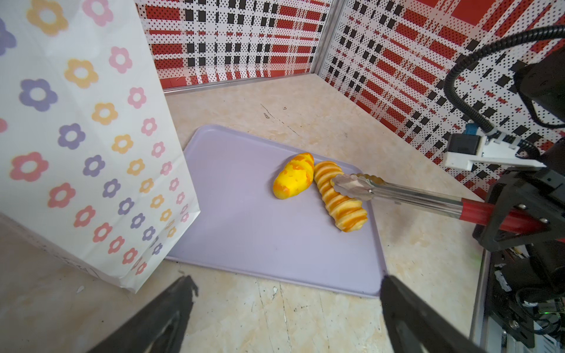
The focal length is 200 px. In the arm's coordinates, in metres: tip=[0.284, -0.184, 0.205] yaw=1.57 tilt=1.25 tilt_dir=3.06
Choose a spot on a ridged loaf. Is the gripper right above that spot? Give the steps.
Ridged loaf: at (340, 200)
Where the gripper would land: (243, 344)
Offset right in the image ≈ 0.139 m
Offset up in the image ≈ 0.186 m
Image right, in the arm's axes = (cos(yaw), sin(yaw)) = (cos(1.57), sin(1.57)) = (0.001, 1.000)
Image up, in the arm's axes = (-sin(yaw), cos(yaw)) = (-1.000, 0.001)
Move = offset right × image right + offset up × image up = 0.139 × (0.001, 1.000) + 0.186 × (-1.000, 0.001) = (-0.186, 0.139) m
New position = tip + move = (0.284, -0.184) + (-0.186, 0.139) = (0.098, -0.045) m
Distance to move = √((-0.186)² + 0.139²) = 0.232 m
Lined up (within 0.02 m)? 0.232 ≥ 0.02, so no
